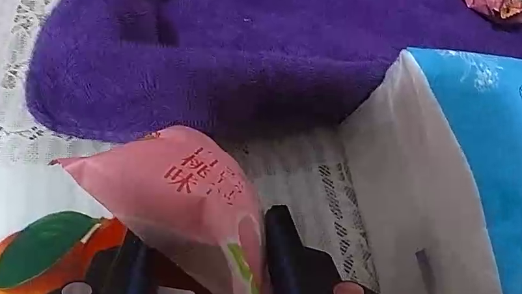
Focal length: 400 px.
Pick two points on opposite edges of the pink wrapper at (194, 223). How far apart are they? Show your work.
Physical size ≈ 2.8 cm
Endpoints: (166, 255), (241, 171)
Apparent size = √((241 − 166)² + (255 − 171)²) = 113 px
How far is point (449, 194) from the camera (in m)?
0.10
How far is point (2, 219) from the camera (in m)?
0.12
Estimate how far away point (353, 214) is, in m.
0.14
